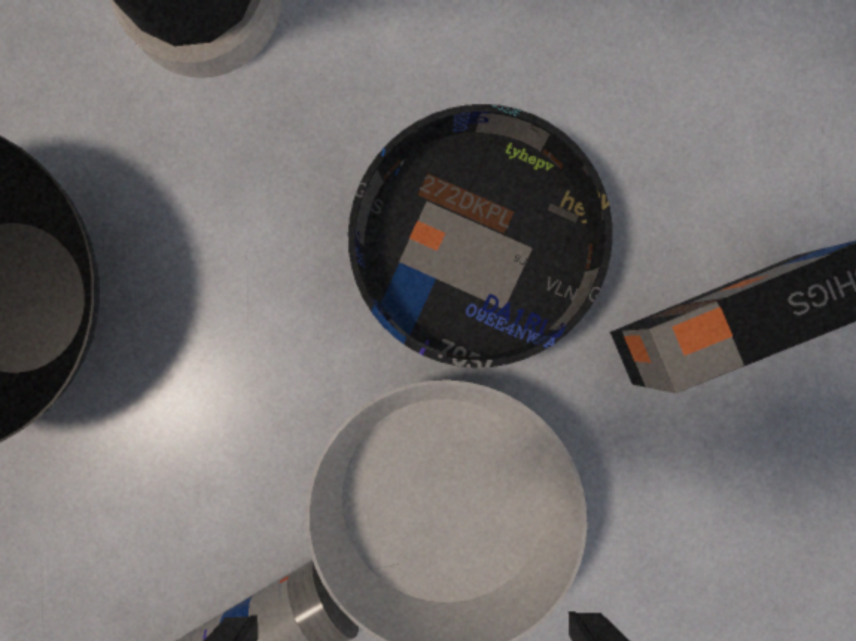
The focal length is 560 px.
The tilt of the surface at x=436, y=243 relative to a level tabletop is 0 deg.
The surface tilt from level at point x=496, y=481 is 0 deg.
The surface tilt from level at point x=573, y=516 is 76 deg.
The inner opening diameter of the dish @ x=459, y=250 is 12 cm.
